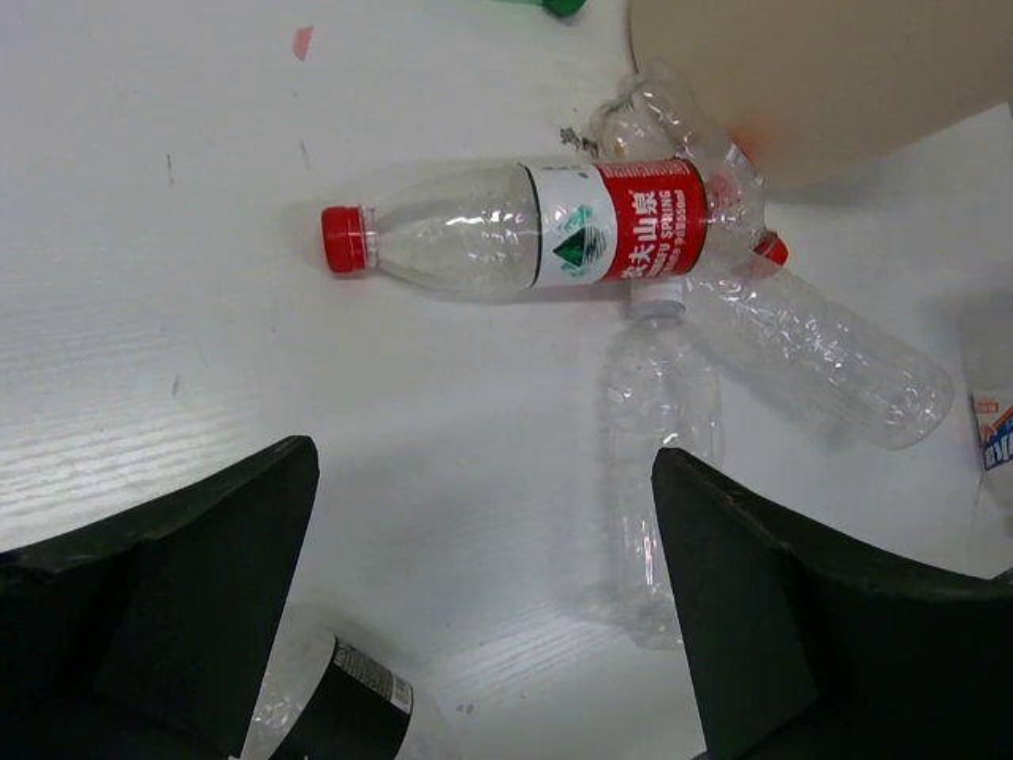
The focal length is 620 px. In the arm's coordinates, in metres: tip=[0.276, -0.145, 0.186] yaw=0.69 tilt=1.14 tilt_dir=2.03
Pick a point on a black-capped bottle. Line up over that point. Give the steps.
Black-capped bottle: at (341, 714)
Spot straight below the gripper: (340, 484)
Error right in the image: about -0.005 m
Error up in the image: about -0.089 m
Image right, in the arm's axes = (cos(yaw), sin(yaw)) = (cos(0.69), sin(0.69)) = (0.771, 0.637)
Image up, in the arm's axes = (-sin(yaw), cos(yaw)) = (-0.637, 0.771)
Move = error right * image right + error up * image up = -0.005 * (0.771, 0.637) + (-0.089) * (-0.637, 0.771) = (0.053, -0.072) m
Target = tip + move = (0.276, -0.145) + (0.053, -0.072) = (0.329, -0.217) m
Length of the move = sqrt(0.053^2 + (-0.072)^2) = 0.089 m
Lined up before the move (within 0.02 m)? 0.089 >= 0.02, so no
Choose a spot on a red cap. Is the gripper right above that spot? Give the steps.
Red cap: at (344, 238)
Spot straight below the gripper: (340, 484)
Error right in the image: about -0.011 m
Error up in the image: about 0.113 m
Image right, in the arm's axes = (cos(yaw), sin(yaw)) = (cos(0.69), sin(0.69)) = (0.771, 0.637)
Image up, in the arm's axes = (-sin(yaw), cos(yaw)) = (-0.637, 0.771)
Move = error right * image right + error up * image up = -0.011 * (0.771, 0.637) + 0.113 * (-0.637, 0.771) = (-0.080, 0.080) m
Target = tip + move = (0.276, -0.145) + (-0.080, 0.080) = (0.196, -0.065) m
Length of the move = sqrt((-0.080)^2 + 0.080^2) = 0.113 m
Lined up (within 0.02 m)? 0.113 >= 0.02, so no
